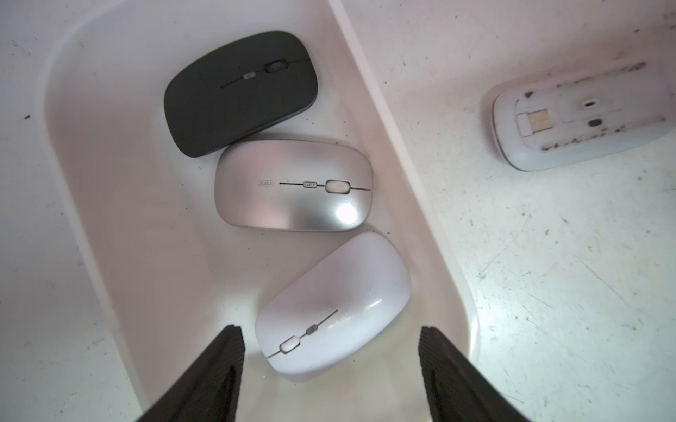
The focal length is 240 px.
Query: how far is the hand from the black mouse at 241,91 at the finger tips
[inches] Leave out the unit.
Result: 6.0
Query: How far does the camera sit from the silver mouse at 293,186 (inches)? Leave out the unit.
Result: 6.0
Query: left/right distance from the fingertips to the silver mouse at 293,186
[inches] Leave out the unit. Use signs: + is left.
Result: 1.2
Query: What's the range from the camera to the upturned white mouse at 586,120 (inches)? Leave out the unit.
Result: 5.9
Query: what in-plane offset gets the end effector aligned with the upturned white mouse at 586,120 in the wrist cam view
[inches] Leave out the unit. Positive means left and up.
Result: (-6.1, 2.6)
Query: Vertically, in the gripper's view, how far is the silver mouse at 293,186 from the jaws' center line (inches)? Leave out the unit. Positive means up.
Result: 1.2
